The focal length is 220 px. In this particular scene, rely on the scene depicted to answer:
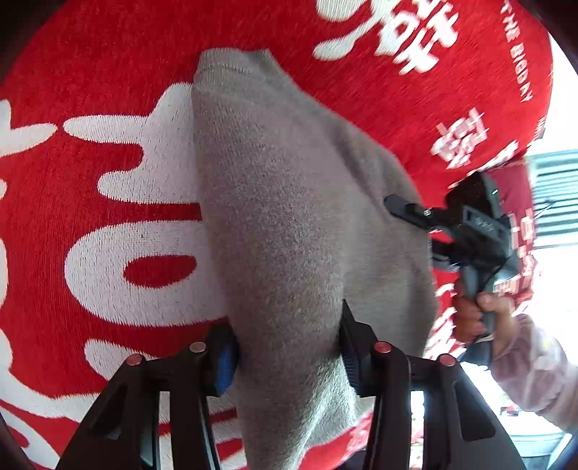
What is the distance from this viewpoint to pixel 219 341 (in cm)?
8.6

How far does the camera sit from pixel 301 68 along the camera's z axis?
0.521ft

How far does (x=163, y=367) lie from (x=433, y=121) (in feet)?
1.387

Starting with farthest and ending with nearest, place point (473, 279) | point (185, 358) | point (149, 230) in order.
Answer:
point (473, 279) → point (149, 230) → point (185, 358)

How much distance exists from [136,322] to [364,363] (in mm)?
142

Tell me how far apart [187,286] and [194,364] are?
0.080 meters

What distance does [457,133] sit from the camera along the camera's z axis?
0.298 metres

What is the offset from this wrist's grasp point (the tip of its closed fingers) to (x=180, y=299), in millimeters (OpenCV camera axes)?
(-74, 3, 6)

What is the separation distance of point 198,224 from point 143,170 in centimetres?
6.1

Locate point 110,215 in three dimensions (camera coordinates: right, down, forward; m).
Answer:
(-0.124, -0.020, 0.118)

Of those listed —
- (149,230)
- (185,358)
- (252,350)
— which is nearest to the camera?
(185,358)

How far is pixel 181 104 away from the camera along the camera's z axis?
0.467 feet

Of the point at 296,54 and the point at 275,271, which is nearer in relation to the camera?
the point at 275,271

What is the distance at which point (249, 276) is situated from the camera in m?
0.100

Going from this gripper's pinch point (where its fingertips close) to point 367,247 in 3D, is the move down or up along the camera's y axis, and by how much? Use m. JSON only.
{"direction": "up", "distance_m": 0.033}

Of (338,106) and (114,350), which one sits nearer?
(114,350)

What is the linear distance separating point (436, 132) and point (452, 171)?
171 millimetres

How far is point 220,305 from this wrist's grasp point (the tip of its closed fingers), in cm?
5.1

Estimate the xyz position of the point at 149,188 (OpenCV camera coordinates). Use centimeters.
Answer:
(-10.0, -4.0, 13.4)

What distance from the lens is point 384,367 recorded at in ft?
0.223

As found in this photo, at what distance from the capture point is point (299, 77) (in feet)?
0.549

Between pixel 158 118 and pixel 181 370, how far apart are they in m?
0.176

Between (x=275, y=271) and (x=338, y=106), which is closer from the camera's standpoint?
(x=275, y=271)

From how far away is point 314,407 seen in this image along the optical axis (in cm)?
9.1

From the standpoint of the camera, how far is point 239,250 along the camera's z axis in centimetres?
10.3

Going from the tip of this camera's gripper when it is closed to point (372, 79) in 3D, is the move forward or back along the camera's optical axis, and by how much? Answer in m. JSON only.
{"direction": "forward", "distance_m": 0.050}

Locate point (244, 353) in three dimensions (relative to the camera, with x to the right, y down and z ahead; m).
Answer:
(-0.022, 0.052, 0.097)
